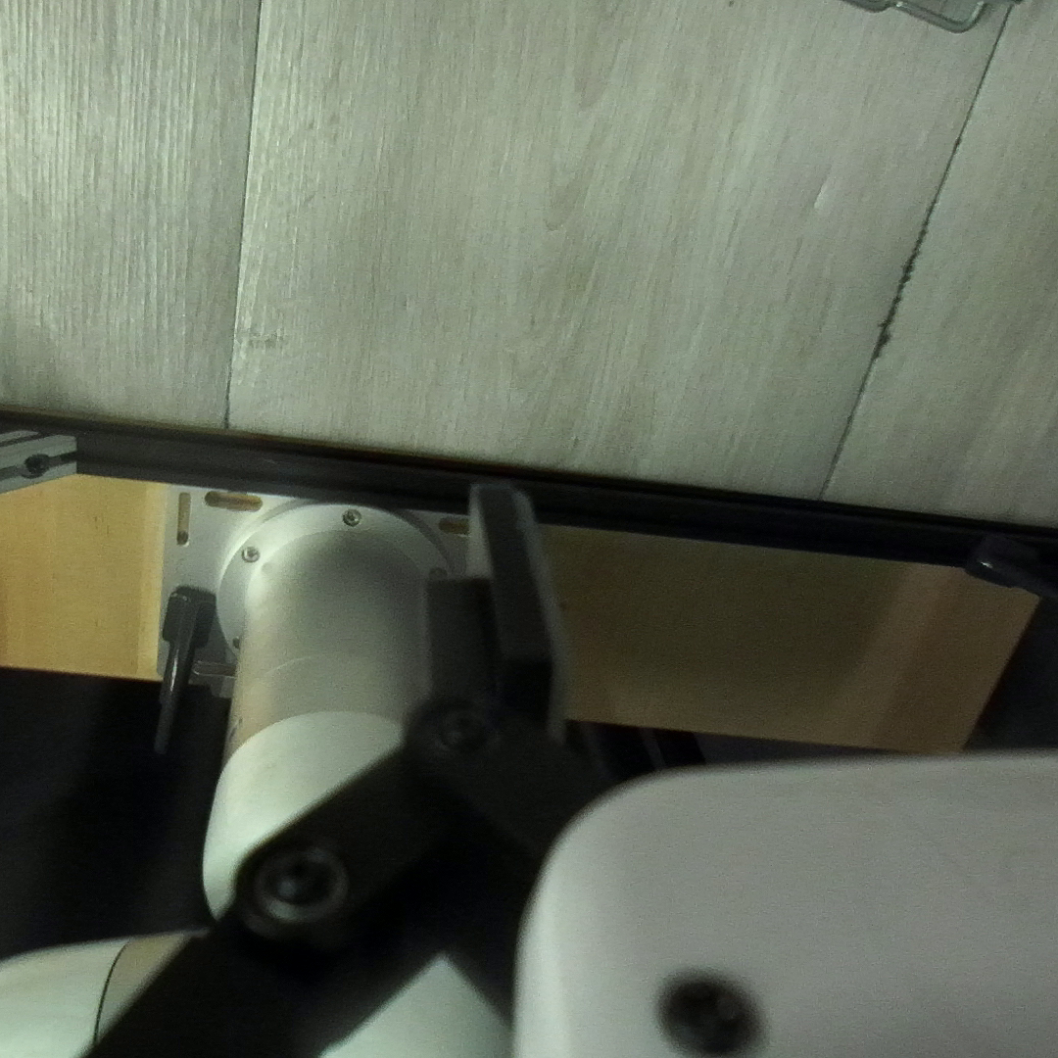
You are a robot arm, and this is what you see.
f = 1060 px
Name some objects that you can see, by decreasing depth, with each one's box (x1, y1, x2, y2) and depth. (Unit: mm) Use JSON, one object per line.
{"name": "light wooden board", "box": [549, 529, 1035, 752], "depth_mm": 587}
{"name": "black clamp", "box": [154, 586, 216, 754], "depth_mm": 556}
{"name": "light wooden board", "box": [230, 0, 999, 496], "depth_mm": 477}

